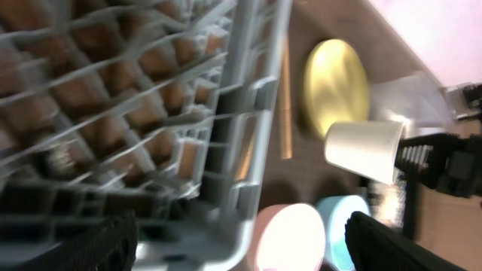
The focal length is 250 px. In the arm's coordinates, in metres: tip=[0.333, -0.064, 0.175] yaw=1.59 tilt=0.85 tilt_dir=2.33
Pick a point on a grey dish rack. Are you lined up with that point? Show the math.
Grey dish rack: at (150, 113)
Where the gripper would land if it went straight down: (124, 181)
Error right in the picture ≈ 0.021 m
Error up in the picture ≈ 0.066 m
Picture right, in the arm's axes = (cos(yaw), sin(yaw)) = (cos(1.59), sin(1.59)) = (-0.019, 1.000)
Picture up, in the arm's axes = (-sin(yaw), cos(yaw)) = (-1.000, -0.019)
Move = error right · picture right + error up · picture up = 0.021 · (-0.019, 1.000) + 0.066 · (-1.000, -0.019) = (-0.066, 0.020) m
Goal = tip + move = (0.333, -0.064) + (-0.066, 0.020) = (0.267, -0.044) m
Distance to move = √((-0.066)² + 0.020²) = 0.069 m
Lined up (within 0.02 m)? 0.069 ≥ 0.02, so no
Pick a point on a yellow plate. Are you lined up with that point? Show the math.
Yellow plate: at (337, 86)
Where the gripper would land if it went straight down: (124, 181)
Error right in the picture ≈ 0.354 m
Error up in the picture ≈ 0.152 m
Picture right, in the arm's axes = (cos(yaw), sin(yaw)) = (cos(1.59), sin(1.59)) = (-0.019, 1.000)
Picture up, in the arm's axes = (-sin(yaw), cos(yaw)) = (-1.000, -0.019)
Move = error right · picture right + error up · picture up = 0.354 · (-0.019, 1.000) + 0.152 · (-1.000, -0.019) = (-0.159, 0.351) m
Goal = tip + move = (0.333, -0.064) + (-0.159, 0.351) = (0.174, 0.287) m
Distance to move = √((-0.159)² + 0.351²) = 0.385 m
Lined up (within 0.02 m)? 0.385 ≥ 0.02, so no
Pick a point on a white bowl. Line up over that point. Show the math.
White bowl: at (289, 237)
Where the gripper would land if it went straight down: (124, 181)
Error right in the picture ≈ 0.192 m
Error up in the picture ≈ -0.081 m
Picture right, in the arm's axes = (cos(yaw), sin(yaw)) = (cos(1.59), sin(1.59)) = (-0.019, 1.000)
Picture up, in the arm's axes = (-sin(yaw), cos(yaw)) = (-1.000, -0.019)
Move = error right · picture right + error up · picture up = 0.192 · (-0.019, 1.000) + (-0.081) · (-1.000, -0.019) = (0.077, 0.194) m
Goal = tip + move = (0.333, -0.064) + (0.077, 0.194) = (0.410, 0.130) m
Distance to move = √(0.077² + 0.194²) = 0.209 m
Already lined up (within 0.02 m)? 0.209 ≥ 0.02, so no
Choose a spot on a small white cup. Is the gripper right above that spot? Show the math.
Small white cup: at (363, 149)
Where the gripper would land if it went straight down: (124, 181)
Error right in the picture ≈ 0.221 m
Error up in the picture ≈ 0.033 m
Picture right, in the arm's axes = (cos(yaw), sin(yaw)) = (cos(1.59), sin(1.59)) = (-0.019, 1.000)
Picture up, in the arm's axes = (-sin(yaw), cos(yaw)) = (-1.000, -0.019)
Move = error right · picture right + error up · picture up = 0.221 · (-0.019, 1.000) + 0.033 · (-1.000, -0.019) = (-0.037, 0.220) m
Goal = tip + move = (0.333, -0.064) + (-0.037, 0.220) = (0.296, 0.156) m
Distance to move = √((-0.037)² + 0.220²) = 0.223 m
Lined up (within 0.02 m)? 0.223 ≥ 0.02, so no
